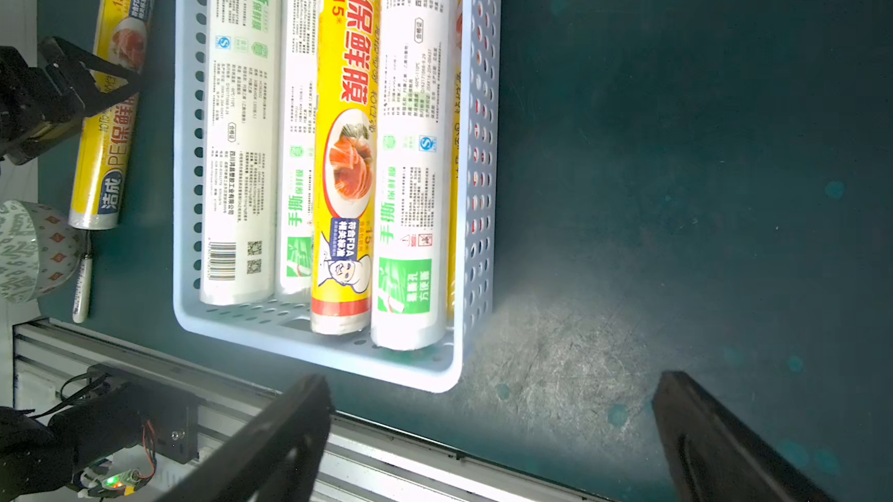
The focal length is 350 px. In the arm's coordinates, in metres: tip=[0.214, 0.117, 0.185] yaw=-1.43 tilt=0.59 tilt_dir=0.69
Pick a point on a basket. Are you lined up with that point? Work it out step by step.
Basket: pixel (270, 326)
Spot straight below the gripper: (561, 282)
Gap right in the image ≈ -0.206 m
Gap up in the image ≈ -0.034 m
Image right, in the arm's axes = (cos(yaw), sin(yaw)) = (cos(-1.43), sin(-1.43)) = (0.140, -0.990)
Image up, in the arm's axes = (-sin(yaw), cos(yaw)) = (0.990, 0.140)
Move = gap right * image right + gap up * image up = -0.206 * (0.140, -0.990) + (-0.034) * (0.990, 0.140) = (-0.062, 0.199) m
New position = tip + move = (0.214, 0.117) + (-0.062, 0.199) = (0.152, 0.316) m
Length of the move = sqrt((-0.062)^2 + 0.199^2) = 0.208 m
Lined up (within 0.02 m)? 0.208 >= 0.02, so no
